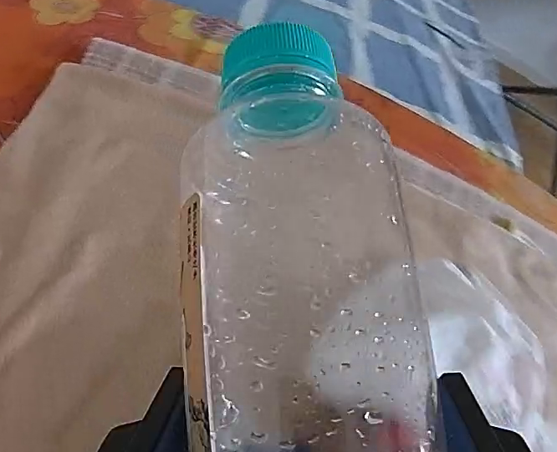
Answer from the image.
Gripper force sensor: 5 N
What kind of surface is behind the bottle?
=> A beige cloth
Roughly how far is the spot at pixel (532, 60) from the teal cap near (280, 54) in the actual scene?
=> Somewhere around 1.931 metres.
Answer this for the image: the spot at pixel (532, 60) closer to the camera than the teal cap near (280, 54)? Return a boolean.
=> False
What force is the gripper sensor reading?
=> 5 N
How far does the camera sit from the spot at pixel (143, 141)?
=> I'd say 0.352 metres.
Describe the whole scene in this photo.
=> A clear plastic bottle with a teal screw cap fills the middle of the view, with droplets on its walls and dark gripper fingers at its lower sides. Behind it is a plain beige cloth, with a whitish, shiny item to the right. Orange patterned fabric and a blue and white checked fabric show along the top.
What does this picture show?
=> It shows a clear plastic bottle with a teal cap between dark gripper fingers, in front of beige and patterned fabrics.
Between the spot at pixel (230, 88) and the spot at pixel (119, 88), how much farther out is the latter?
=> by 0.249 metres
